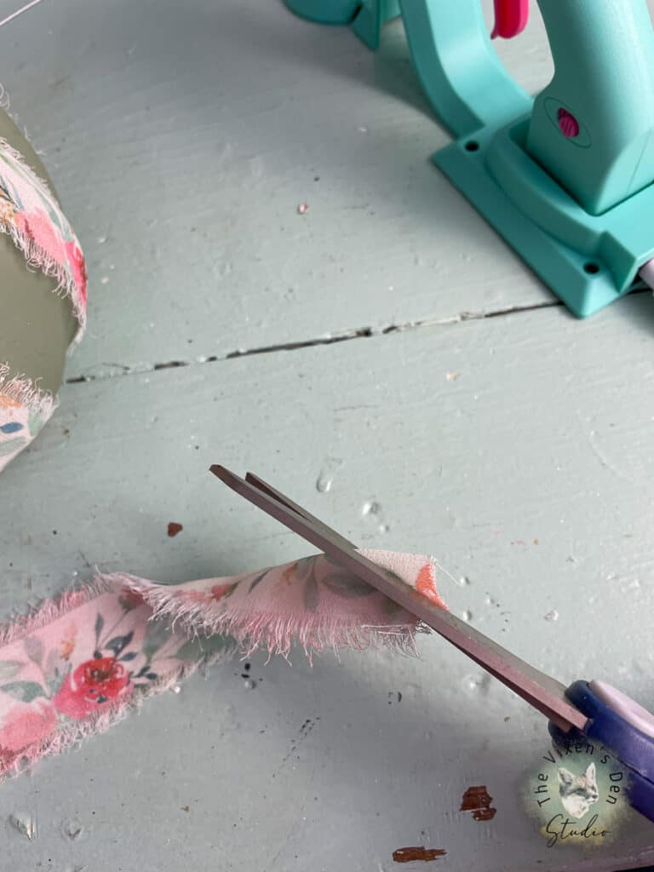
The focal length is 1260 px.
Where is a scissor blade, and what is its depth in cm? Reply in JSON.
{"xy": [415, 604], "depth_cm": 29.6}
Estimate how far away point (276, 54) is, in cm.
42.2
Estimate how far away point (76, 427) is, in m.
0.373
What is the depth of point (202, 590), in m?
0.335
